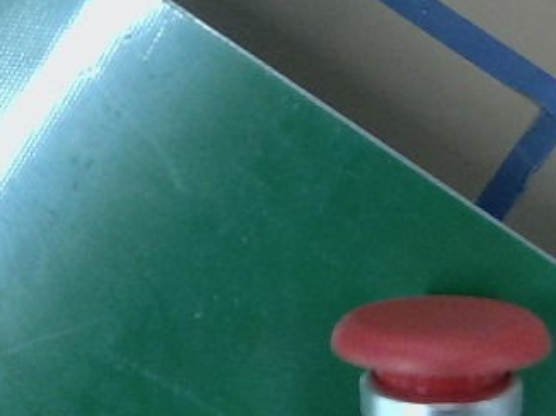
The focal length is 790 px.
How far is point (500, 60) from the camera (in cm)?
23.9
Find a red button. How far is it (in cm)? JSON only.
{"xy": [432, 348], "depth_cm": 14.8}
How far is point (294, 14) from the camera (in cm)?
24.2
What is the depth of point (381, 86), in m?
0.242
